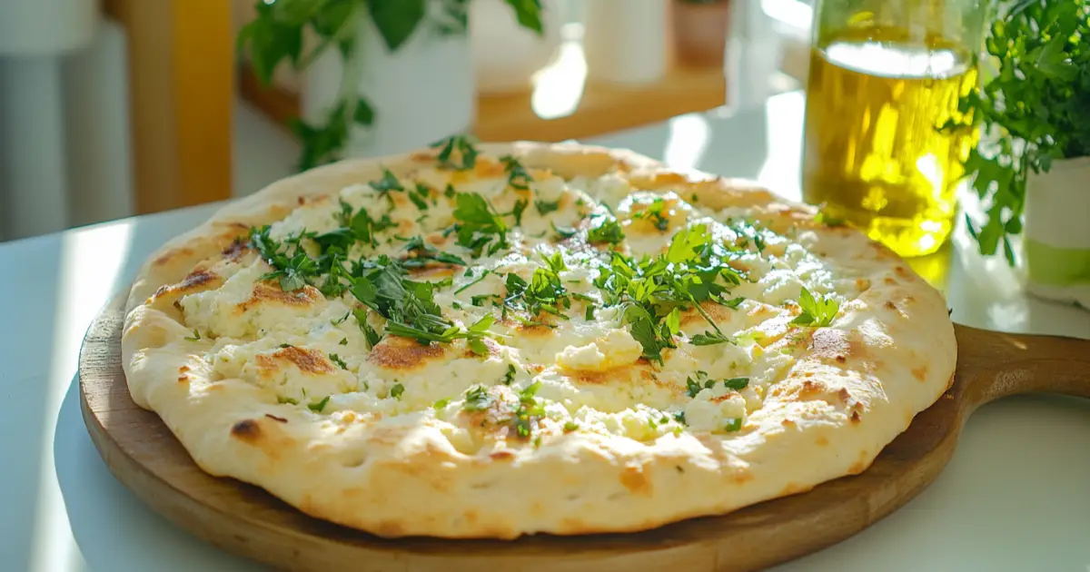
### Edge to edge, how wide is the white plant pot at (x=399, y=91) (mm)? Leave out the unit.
106

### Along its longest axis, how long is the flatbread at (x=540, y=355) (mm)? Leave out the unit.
307

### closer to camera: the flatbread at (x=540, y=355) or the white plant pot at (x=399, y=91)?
flatbread

